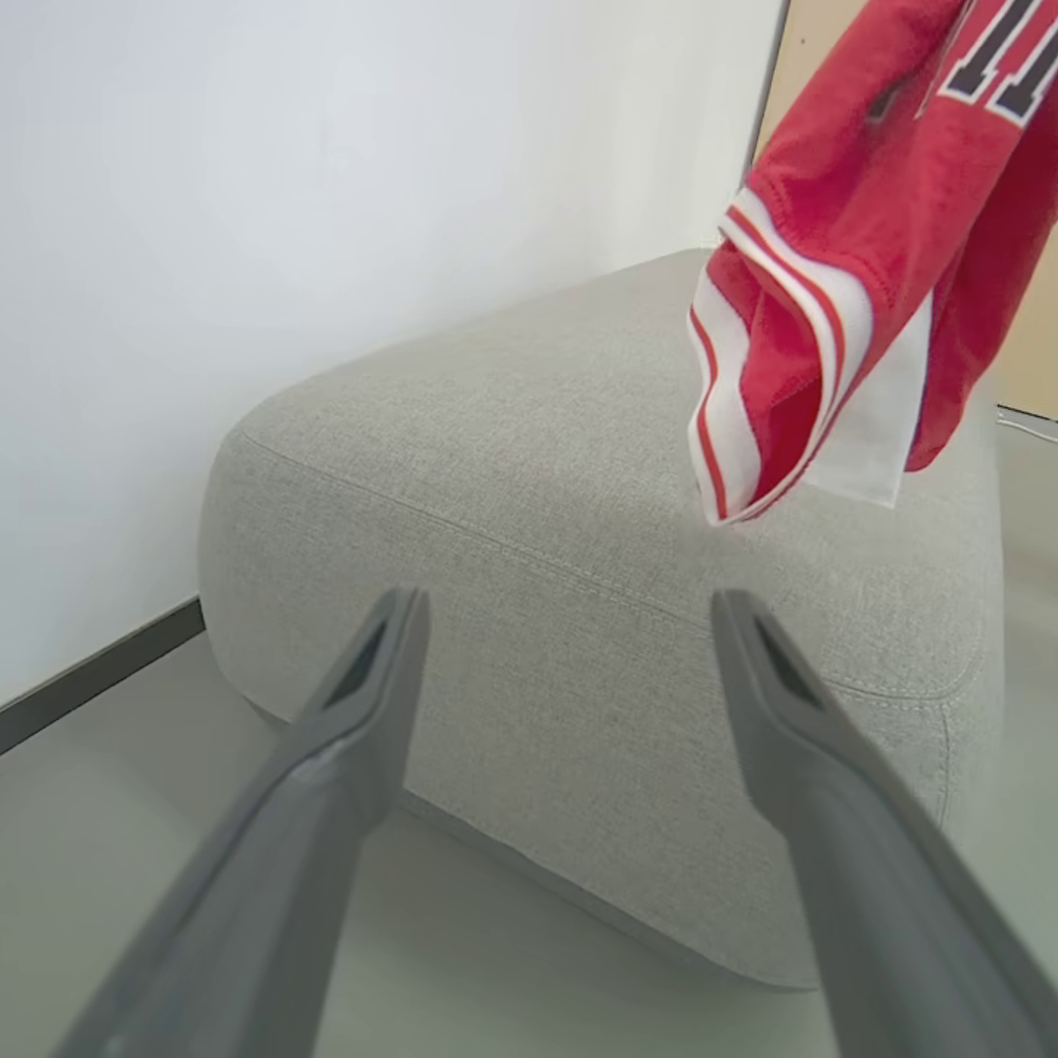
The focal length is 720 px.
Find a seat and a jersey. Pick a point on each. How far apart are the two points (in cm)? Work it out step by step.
Seat: at (554, 487), depth ≈ 44.3 cm
Jersey: at (892, 250), depth ≈ 19.9 cm
Gap across the image ≈ 11.3 cm
Depth gap = 44.3 − 19.9 = 24.4 cm
Total distance = √(gap across the image² + depth gap²) = √(11.3² + 24.4²) = 26.9 cm
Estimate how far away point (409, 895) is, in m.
0.59
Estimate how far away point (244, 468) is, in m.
0.49
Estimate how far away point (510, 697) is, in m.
0.43
